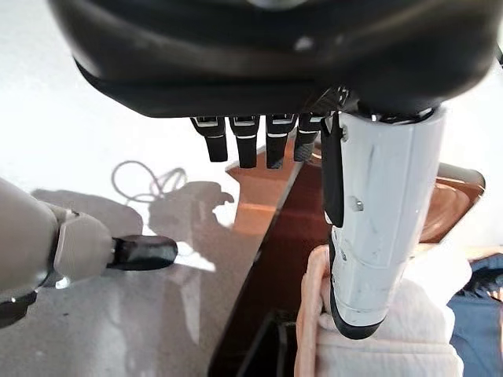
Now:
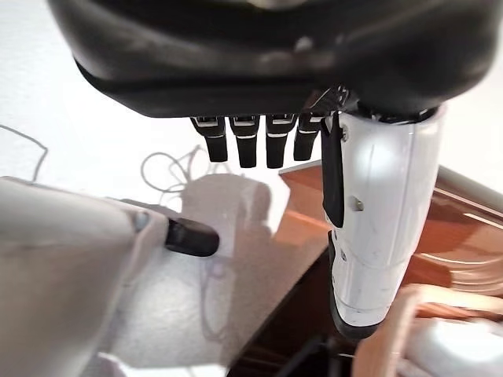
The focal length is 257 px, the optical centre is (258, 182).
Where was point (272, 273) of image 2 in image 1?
[236, 267]
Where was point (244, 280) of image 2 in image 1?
[210, 280]
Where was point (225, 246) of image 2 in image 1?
[185, 251]
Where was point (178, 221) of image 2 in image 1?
[128, 239]
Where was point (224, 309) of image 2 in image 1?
[194, 313]
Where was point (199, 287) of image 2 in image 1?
[163, 299]
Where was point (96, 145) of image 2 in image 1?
[19, 176]
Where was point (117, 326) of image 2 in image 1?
[82, 360]
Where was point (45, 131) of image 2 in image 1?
out of view
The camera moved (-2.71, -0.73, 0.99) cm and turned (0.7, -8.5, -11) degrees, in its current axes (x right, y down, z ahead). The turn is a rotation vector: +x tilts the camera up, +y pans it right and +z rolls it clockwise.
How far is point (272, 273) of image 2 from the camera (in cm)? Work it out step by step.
Same point in image 1: (236, 267)
Lens distortion: small
Without the rotation = (236, 267) rotated by (-0.7, 8.5, 11) degrees = (258, 268)
Shift in x = 258 - 272 = -14 px
Pixels from centre = 258 - 258 = 0 px
Depth = (focal length * move right - pixels from centre * move ahead) / shift = (257 * (-2.71) - 0 * 0.99) / (-14) = (-696.47 - 0) / (-14) = -696.47 / (-14) = 49.7 cm
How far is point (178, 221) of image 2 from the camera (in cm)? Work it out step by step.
Same point in image 1: (128, 239)
Lens distortion: small
Without the rotation = (128, 239) rotated by (-0.7, 8.5, 11) degrees = (164, 218)
Shift in x = 164 - 178 = -14 px
Pixels from centre = 164 - 258 = -94 px
Depth = (focal length * move right - pixels from centre * move ahead) / shift = (257 * (-2.71) - (-94) * 0.99) / (-14) = (-696.47 - (-93.06)) / (-14) = -603.41 / (-14) = 43.1 cm
